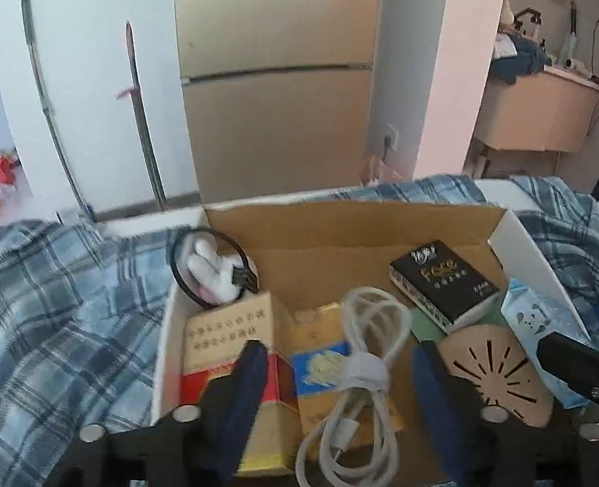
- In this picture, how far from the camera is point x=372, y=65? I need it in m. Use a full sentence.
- Point x=372, y=65 sits 0.856 m from the camera.
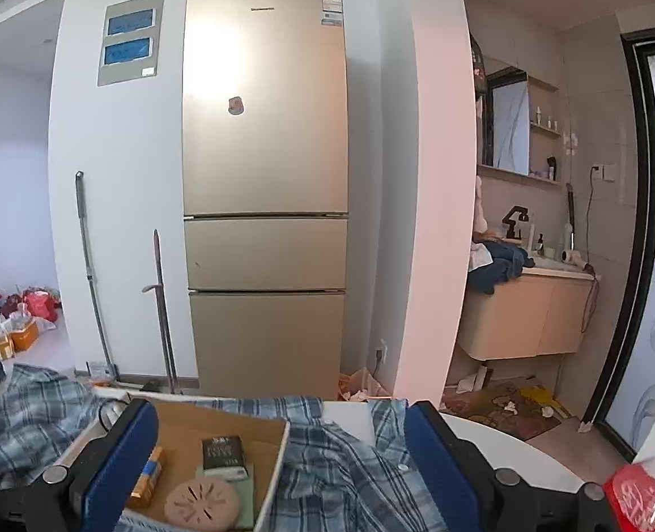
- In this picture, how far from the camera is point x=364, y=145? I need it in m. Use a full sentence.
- Point x=364, y=145 sits 1.587 m from the camera.
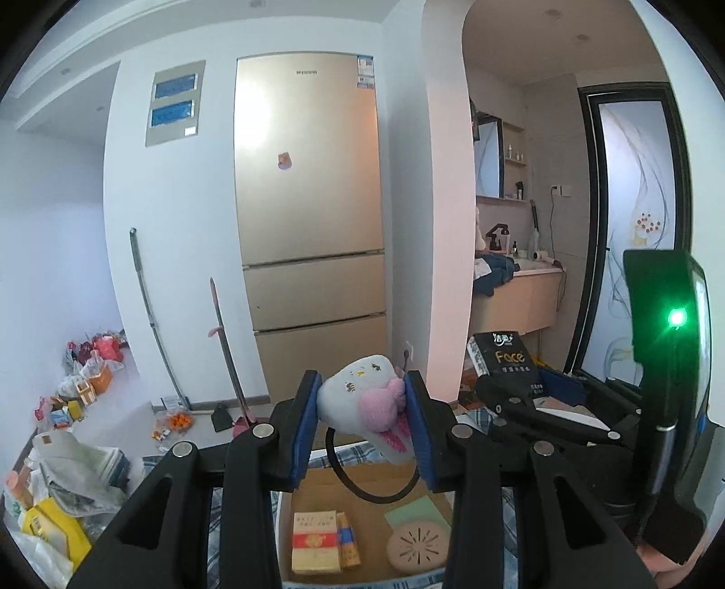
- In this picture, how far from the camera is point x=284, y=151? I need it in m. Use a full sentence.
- Point x=284, y=151 sits 0.824 m from the camera.
